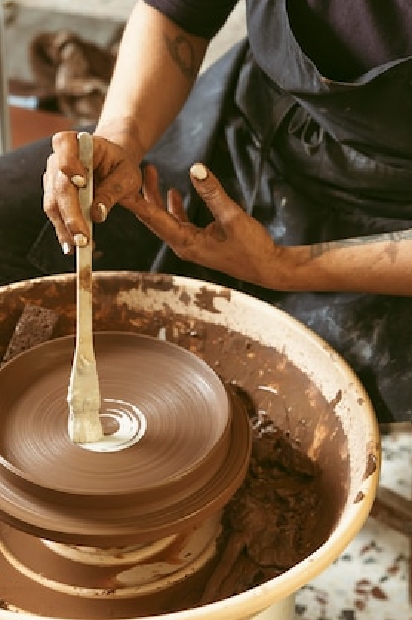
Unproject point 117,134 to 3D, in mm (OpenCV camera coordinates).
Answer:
(-140, -280, 1702)

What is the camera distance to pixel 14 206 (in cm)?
180

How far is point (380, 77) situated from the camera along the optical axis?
5.08 ft

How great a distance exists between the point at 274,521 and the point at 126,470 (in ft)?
0.86

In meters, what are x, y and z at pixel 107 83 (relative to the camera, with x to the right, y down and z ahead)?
(-0.30, -0.68, 3.22)

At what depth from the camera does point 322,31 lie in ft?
5.40

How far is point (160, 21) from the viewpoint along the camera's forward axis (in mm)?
1798

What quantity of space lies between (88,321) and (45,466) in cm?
20

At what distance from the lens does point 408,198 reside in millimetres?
1648

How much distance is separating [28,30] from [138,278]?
246 centimetres

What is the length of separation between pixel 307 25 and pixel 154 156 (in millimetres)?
355

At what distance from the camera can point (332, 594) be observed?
82.6 inches

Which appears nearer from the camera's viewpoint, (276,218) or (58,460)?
(58,460)

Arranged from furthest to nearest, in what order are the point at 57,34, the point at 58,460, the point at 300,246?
the point at 57,34, the point at 300,246, the point at 58,460

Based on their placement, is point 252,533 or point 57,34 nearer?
point 252,533

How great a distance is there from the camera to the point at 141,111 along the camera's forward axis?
1.77m

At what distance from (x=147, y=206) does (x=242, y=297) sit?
0.21 metres

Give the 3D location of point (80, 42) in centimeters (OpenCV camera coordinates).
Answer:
(-38, -82, 328)

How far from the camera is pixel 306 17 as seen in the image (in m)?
1.65

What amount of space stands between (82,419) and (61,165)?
13.6 inches

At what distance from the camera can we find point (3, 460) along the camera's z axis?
133cm

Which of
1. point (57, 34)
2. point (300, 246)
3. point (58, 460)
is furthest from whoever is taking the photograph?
point (57, 34)
